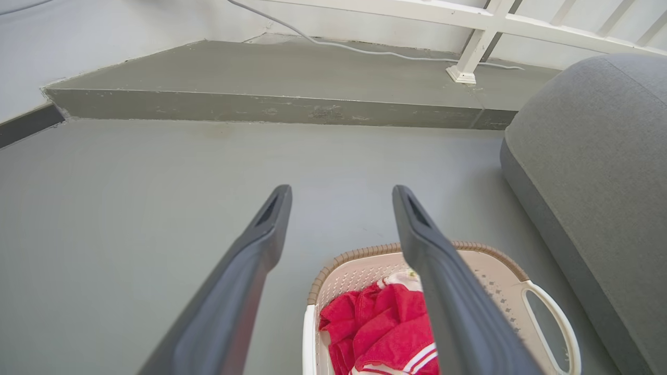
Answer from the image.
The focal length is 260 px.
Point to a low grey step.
<260, 107>
